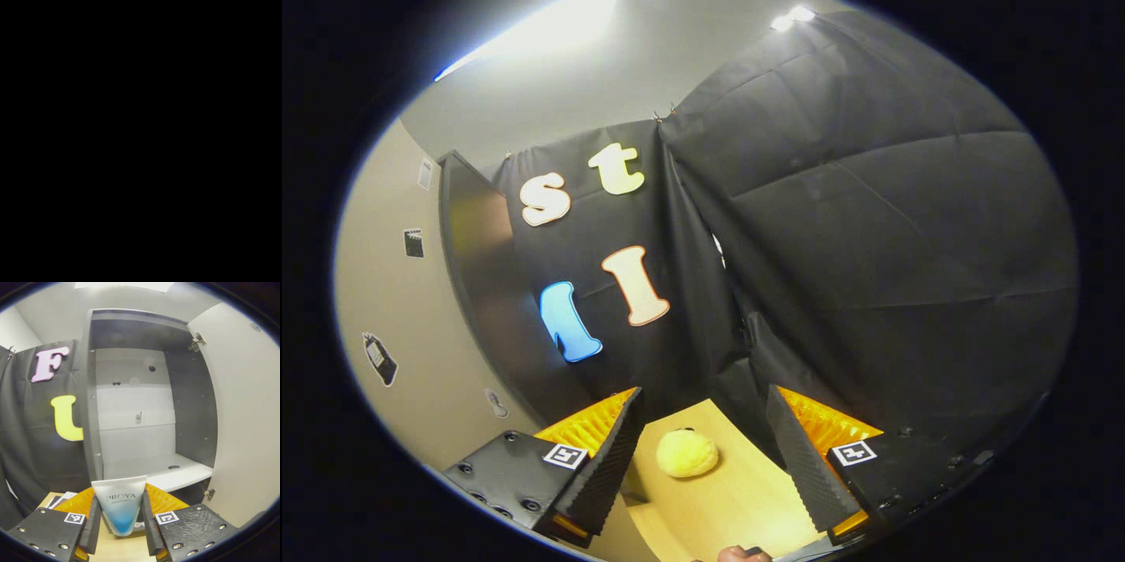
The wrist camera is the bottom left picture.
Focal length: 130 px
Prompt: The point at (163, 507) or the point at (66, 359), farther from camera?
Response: the point at (66, 359)

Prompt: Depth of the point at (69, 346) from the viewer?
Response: 54.6 cm

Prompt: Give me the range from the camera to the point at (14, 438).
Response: 41.2 cm

